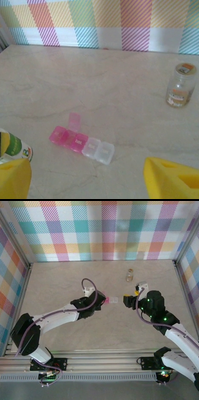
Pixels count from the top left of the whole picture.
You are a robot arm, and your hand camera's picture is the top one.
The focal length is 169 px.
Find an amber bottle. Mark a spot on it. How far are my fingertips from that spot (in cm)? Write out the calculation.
Where the fingertips would meet: at (85, 166), depth ≈ 9.3 cm
Amber bottle: at (180, 85), depth ≈ 33.9 cm
Forward = object depth − fingertip depth = 33.9 − 9.3 = 24.6 cm
Right of the fingertips ≈ 19.7 cm
Down from the fingertips ≈ -7.1 cm
Distance = √(forward² + right² + down²) = √(24.6² + 19.7² + (-7.1)²) = 32.3 cm
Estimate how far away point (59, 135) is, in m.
0.376
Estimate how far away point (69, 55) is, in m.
0.632
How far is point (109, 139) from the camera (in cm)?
36.9
